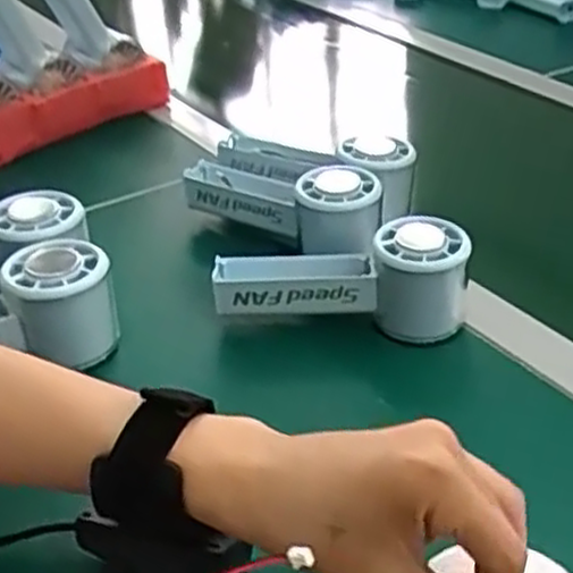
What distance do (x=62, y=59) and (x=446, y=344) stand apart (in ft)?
1.46

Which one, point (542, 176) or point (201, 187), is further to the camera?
point (542, 176)

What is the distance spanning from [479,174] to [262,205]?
584 mm

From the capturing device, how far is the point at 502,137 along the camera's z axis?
0.98 meters

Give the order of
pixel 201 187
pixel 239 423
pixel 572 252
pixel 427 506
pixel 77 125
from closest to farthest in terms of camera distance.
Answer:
pixel 427 506 → pixel 239 423 → pixel 201 187 → pixel 77 125 → pixel 572 252

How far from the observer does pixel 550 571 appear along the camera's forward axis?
1.102 ft

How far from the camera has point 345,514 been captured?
0.29 m

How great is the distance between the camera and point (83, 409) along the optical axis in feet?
1.12

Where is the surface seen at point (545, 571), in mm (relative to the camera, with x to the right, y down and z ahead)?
(107, 117, 336)

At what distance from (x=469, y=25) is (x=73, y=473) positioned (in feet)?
2.79

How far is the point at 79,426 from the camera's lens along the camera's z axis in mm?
343

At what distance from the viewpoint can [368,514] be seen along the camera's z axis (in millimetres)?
284

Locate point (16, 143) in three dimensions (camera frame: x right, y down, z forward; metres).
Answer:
(-0.218, -0.116, 0.696)

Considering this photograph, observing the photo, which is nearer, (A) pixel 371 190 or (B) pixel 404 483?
(B) pixel 404 483

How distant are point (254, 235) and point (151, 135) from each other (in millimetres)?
203

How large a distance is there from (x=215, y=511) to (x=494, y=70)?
71.6cm

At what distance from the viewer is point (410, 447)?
28.4 cm

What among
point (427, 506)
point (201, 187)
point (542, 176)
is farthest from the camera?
point (542, 176)

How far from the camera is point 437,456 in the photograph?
27.8cm

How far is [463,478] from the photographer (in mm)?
274

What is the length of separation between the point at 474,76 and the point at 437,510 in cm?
72.4

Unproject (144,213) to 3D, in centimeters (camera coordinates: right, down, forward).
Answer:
(-10.5, -5.4, 63.2)

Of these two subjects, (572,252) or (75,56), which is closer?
(75,56)
